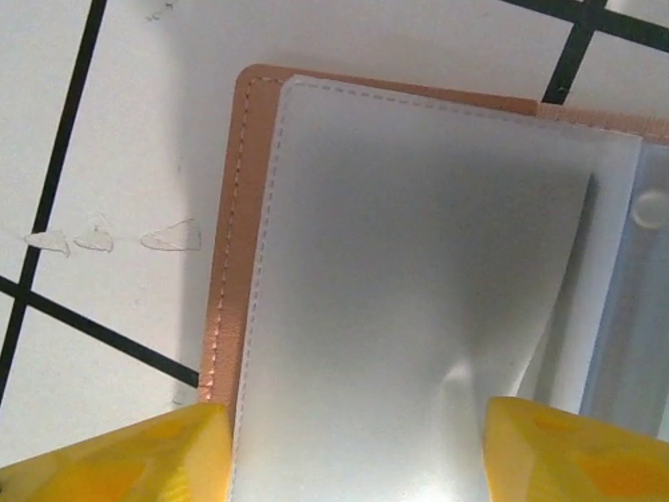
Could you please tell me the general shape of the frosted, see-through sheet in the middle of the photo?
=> Rectangular with rounded corners
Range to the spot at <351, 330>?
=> 0.10 meters.
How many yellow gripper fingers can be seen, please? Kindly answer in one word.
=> Two
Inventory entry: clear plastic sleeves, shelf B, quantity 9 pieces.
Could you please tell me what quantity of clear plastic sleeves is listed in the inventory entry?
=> The entry lists 9 pieces.
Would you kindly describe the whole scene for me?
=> A brown, stitched item with a frosted plastic sleeve lies on a white surface marked with black lines. Two yellow gripper fingers reach in from the bottom of the view. The white surface has a few small scuffed or peeling marks on the left.
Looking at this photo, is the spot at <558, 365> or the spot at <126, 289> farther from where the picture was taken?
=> The spot at <126, 289>.
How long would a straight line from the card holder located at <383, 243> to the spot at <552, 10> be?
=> 0.05 meters.
